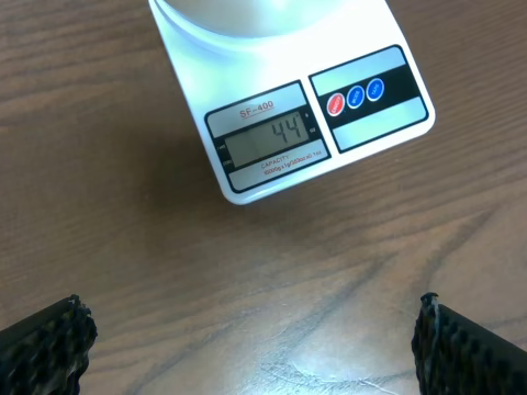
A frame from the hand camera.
* **Image vertical correction to aim the gripper at the scale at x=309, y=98:** up
* **the display at x=277, y=135 distance from fingertips (cm):** 15.2
* **the scale left/right from fingers (cm; count right as positive):** 3.6
* **remaining gripper advance to the scale (cm):** 16.6
